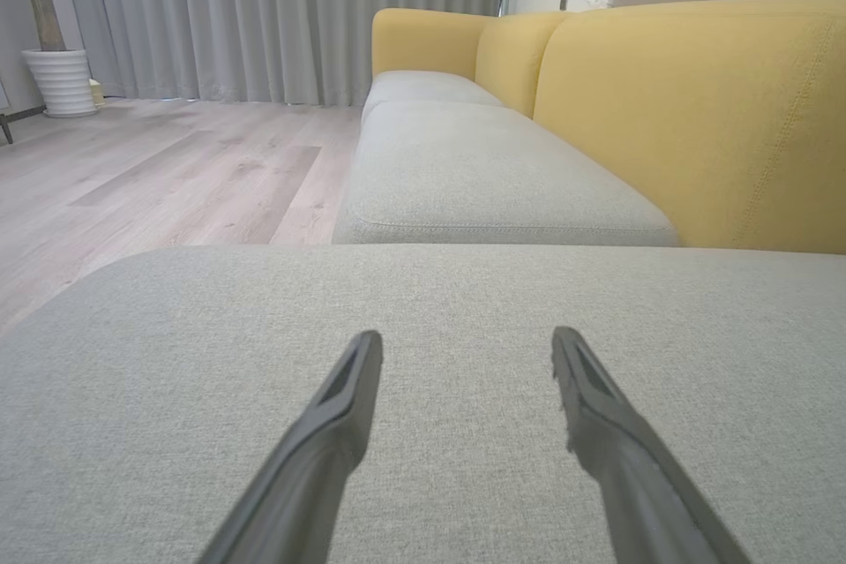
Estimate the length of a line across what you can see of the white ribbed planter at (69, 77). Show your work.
Real size ≈ 30.1 cm
Edge pixels: (38, 89), (89, 71)
Size in the image = √((89 - 38)² + (89 - 71)²) = 54 px
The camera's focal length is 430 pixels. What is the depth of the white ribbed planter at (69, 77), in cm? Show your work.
Depth = focal length × real size / size in the image = 430 × 30.1 / 54 = 239.7 cm
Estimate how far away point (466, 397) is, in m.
0.266
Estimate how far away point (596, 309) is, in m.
0.357
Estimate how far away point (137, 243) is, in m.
1.198
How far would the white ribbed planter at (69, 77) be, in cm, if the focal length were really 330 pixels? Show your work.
Depth = focal length × real size / size in the image = 330 × 30.1 / 54 = 183.9 cm
